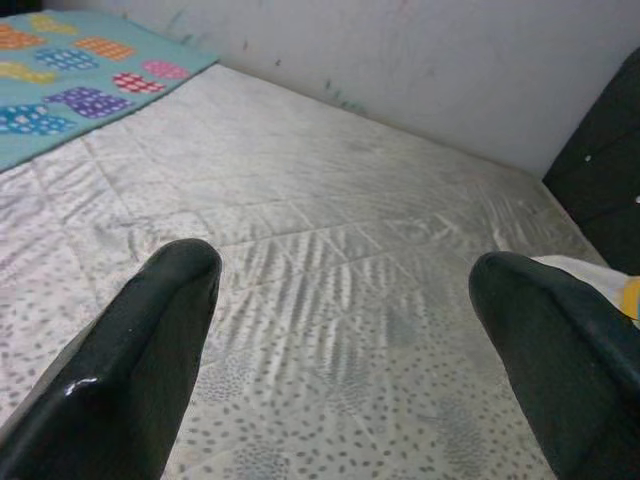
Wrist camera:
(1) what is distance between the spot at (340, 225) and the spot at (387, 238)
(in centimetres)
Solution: roughly 9.8 cm
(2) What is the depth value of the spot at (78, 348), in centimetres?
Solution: roughly 6.1 cm
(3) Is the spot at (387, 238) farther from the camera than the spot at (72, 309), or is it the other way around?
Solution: the spot at (387, 238)
